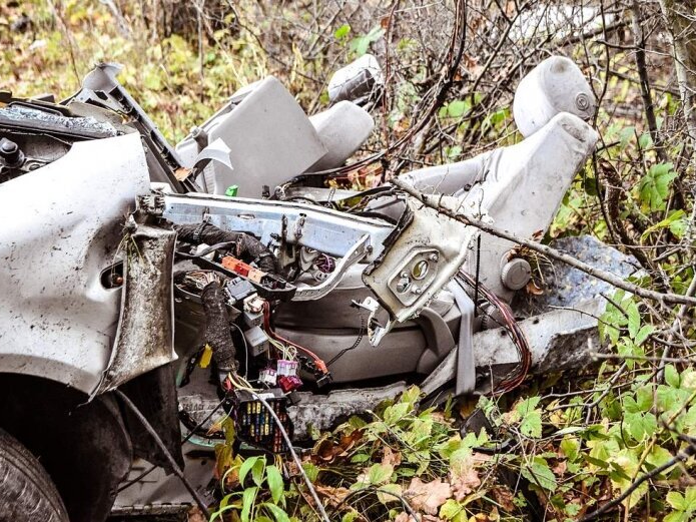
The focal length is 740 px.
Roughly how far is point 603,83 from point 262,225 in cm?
264

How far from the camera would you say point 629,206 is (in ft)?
12.3

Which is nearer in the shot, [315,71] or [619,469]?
[619,469]

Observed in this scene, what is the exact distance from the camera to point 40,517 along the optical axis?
188 cm

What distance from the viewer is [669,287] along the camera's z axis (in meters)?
2.42

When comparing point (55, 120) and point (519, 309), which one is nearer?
point (55, 120)

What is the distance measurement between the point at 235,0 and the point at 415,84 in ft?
8.47

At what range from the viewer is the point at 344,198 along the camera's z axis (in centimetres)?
309

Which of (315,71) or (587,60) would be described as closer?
(587,60)

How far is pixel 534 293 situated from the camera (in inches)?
129

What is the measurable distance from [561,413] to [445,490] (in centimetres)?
65

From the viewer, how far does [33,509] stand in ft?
6.09

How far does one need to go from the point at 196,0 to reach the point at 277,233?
4.78 m

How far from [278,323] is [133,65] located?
4691mm

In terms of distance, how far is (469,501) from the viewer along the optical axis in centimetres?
238

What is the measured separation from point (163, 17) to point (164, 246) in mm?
5539

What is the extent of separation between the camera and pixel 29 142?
86.1 inches

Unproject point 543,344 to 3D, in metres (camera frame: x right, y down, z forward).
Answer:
(0.77, 0.33, 2.92)

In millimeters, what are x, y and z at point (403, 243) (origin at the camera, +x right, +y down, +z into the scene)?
(171, -53, 2291)

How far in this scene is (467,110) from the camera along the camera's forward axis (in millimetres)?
4661

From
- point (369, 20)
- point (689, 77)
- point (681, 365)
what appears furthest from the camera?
point (369, 20)

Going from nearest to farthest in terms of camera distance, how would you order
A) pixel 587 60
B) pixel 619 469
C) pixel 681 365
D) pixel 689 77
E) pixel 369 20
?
pixel 619 469 → pixel 681 365 → pixel 689 77 → pixel 587 60 → pixel 369 20

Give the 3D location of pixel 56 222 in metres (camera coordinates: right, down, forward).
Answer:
(-0.74, -0.10, 1.88)
